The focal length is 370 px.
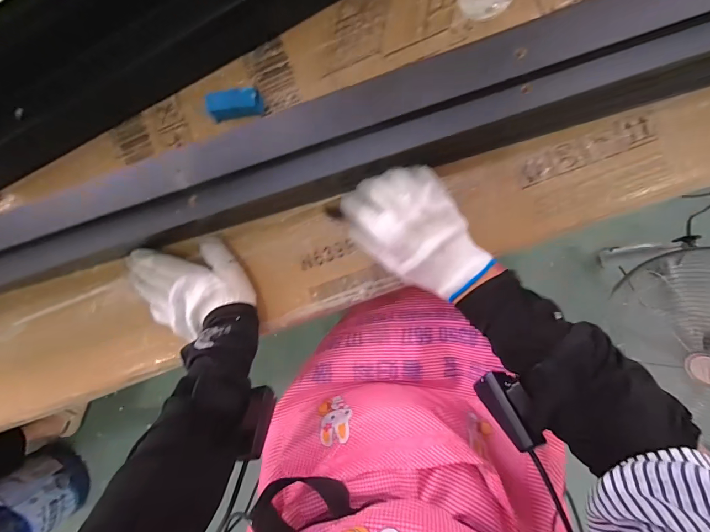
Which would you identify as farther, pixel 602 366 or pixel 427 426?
pixel 427 426

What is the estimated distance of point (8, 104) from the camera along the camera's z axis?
37.8 cm

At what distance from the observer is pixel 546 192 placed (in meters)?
0.39

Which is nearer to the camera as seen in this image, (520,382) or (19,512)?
(520,382)

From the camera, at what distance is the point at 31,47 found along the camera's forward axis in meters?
0.35

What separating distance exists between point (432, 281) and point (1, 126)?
0.49m

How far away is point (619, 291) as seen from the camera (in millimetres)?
1029

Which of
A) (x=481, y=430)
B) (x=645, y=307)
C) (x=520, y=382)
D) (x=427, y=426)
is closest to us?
(x=520, y=382)

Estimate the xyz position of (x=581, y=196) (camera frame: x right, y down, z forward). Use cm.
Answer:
(23.5, -7.2, 38.0)

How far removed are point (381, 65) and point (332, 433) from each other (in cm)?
40.6

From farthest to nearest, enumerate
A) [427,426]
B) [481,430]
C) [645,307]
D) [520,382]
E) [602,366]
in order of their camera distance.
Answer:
1. [645,307]
2. [481,430]
3. [427,426]
4. [520,382]
5. [602,366]

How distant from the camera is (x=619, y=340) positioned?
1013 mm

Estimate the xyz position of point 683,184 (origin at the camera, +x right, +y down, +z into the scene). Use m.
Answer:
(0.335, -0.083, 0.373)

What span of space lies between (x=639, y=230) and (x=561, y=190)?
95.9cm

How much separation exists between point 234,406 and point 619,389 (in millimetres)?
319

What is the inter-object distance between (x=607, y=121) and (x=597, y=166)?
4.7 cm

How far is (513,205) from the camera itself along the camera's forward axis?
0.39 m

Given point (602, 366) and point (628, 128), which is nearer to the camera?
point (602, 366)

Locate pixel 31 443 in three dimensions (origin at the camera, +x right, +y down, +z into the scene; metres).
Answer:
(-0.995, 0.546, 1.127)

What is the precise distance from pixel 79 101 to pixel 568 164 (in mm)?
537

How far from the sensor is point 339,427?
389 mm

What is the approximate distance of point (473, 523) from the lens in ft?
1.08

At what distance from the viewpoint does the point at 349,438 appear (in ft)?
1.25
